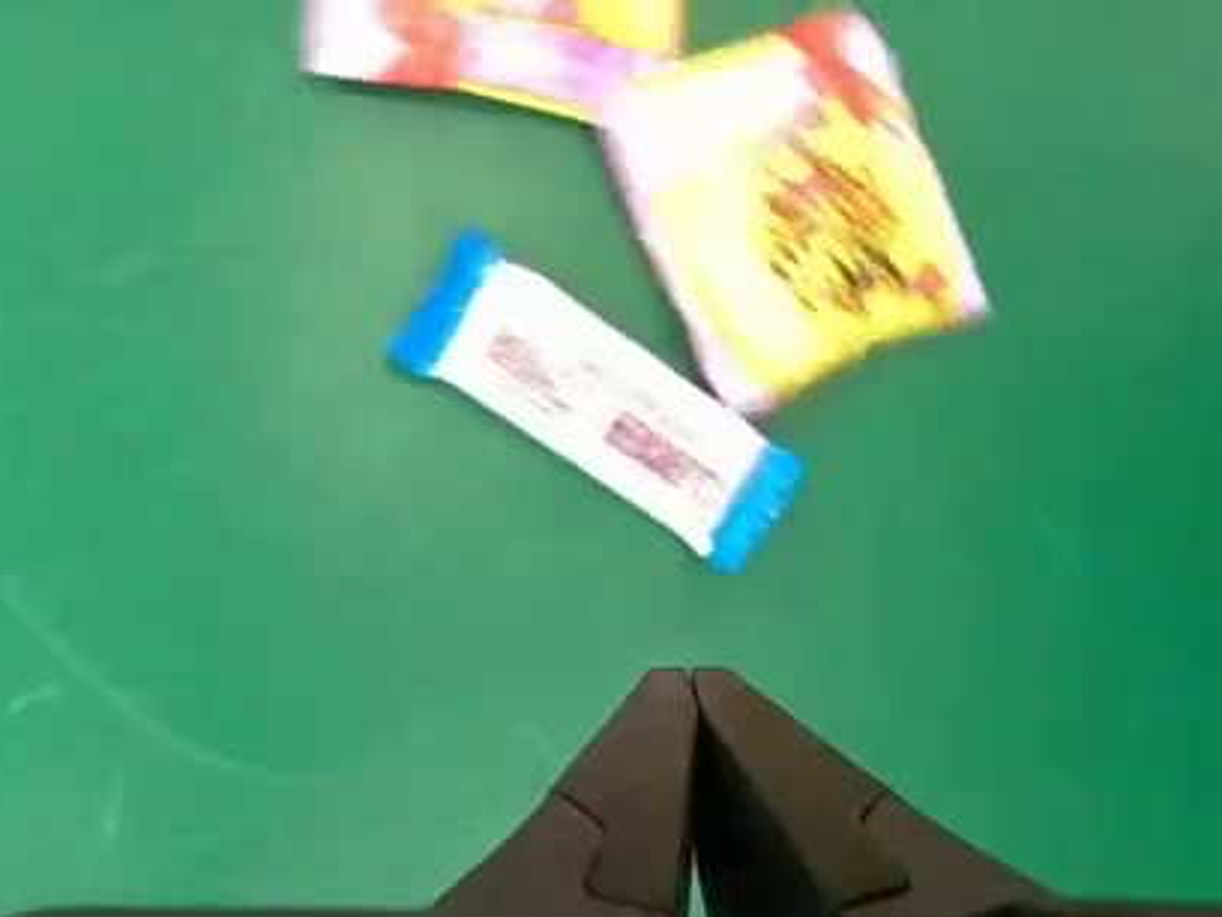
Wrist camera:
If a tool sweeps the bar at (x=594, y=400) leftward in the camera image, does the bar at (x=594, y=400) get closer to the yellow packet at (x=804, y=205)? No
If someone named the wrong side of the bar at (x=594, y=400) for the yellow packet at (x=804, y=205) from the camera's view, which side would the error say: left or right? Left
